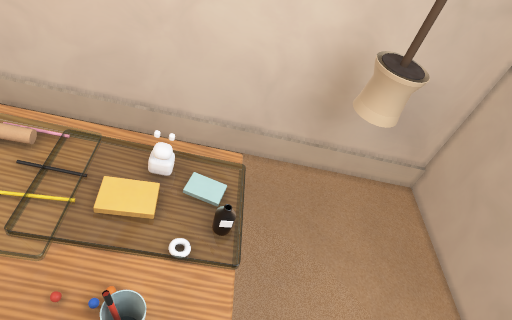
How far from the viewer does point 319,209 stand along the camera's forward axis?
7.044 feet

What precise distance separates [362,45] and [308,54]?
0.894 ft

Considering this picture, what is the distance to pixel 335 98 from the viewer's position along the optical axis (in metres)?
2.041

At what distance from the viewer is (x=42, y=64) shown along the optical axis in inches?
75.82

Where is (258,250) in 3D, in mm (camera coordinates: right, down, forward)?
(13, 465, 1839)

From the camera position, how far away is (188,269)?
2.891 feet

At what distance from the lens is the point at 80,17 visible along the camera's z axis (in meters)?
1.741

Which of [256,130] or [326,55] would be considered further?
[256,130]

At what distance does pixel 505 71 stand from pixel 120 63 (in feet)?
6.717

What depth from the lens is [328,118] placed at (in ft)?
7.027

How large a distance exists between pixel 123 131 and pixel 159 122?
1.025 m

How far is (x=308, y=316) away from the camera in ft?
5.454

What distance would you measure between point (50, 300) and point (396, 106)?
4.518 ft

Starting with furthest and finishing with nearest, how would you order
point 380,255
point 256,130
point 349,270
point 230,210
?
point 256,130
point 380,255
point 349,270
point 230,210

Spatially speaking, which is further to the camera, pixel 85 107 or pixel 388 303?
pixel 85 107

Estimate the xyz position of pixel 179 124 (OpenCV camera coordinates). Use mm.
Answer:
(-461, -214, 2159)

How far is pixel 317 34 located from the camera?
5.832 feet

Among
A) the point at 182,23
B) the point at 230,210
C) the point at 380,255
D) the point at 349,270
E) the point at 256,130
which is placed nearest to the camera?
the point at 230,210

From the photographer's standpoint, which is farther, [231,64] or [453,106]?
[453,106]

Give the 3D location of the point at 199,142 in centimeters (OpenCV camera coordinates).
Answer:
(-35.6, -11.0, 225.7)

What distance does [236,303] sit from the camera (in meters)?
1.617

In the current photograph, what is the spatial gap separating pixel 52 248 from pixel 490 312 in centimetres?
189.0

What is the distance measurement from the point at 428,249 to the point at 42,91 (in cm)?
242.2
